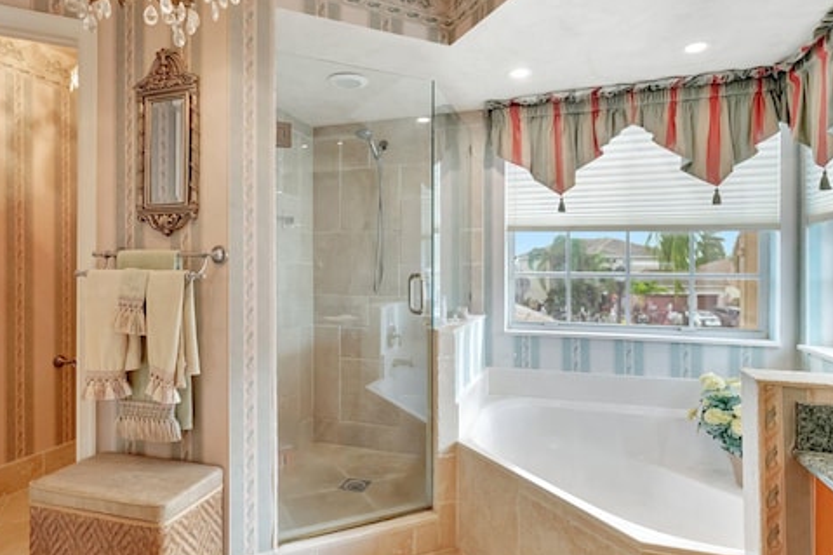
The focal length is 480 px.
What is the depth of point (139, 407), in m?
1.75
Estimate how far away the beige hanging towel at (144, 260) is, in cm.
175.2
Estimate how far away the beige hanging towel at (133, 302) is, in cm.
171.3
